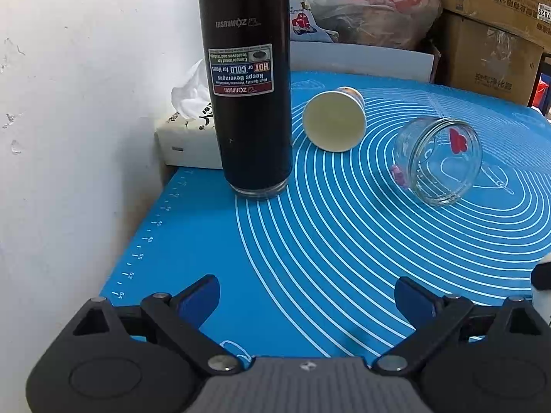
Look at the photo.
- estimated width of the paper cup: 7.0 centimetres
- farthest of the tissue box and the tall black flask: the tissue box
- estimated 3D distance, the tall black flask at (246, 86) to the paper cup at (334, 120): 13.5 centimetres
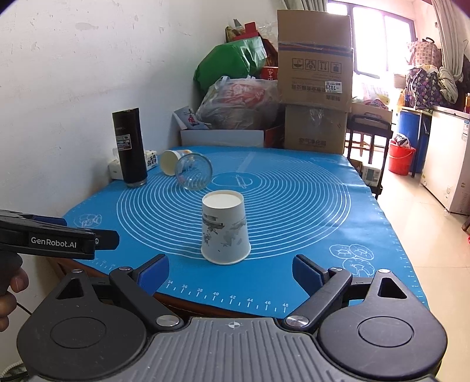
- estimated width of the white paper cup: 5.6 centimetres
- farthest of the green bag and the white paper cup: the green bag
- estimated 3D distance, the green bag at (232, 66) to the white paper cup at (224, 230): 85.9 centimetres
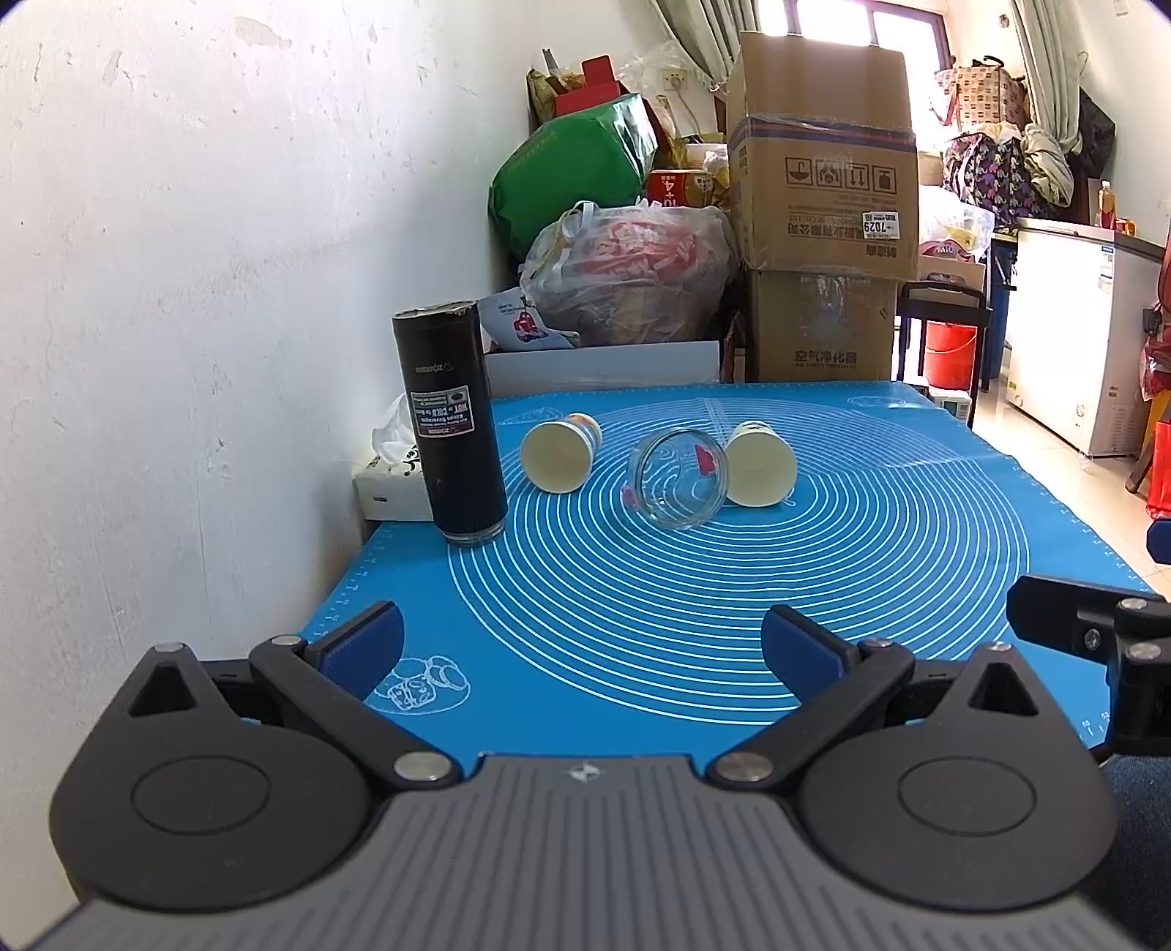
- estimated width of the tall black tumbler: 6.1 centimetres
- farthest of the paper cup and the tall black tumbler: the paper cup
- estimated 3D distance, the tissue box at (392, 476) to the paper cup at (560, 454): 15.7 centimetres
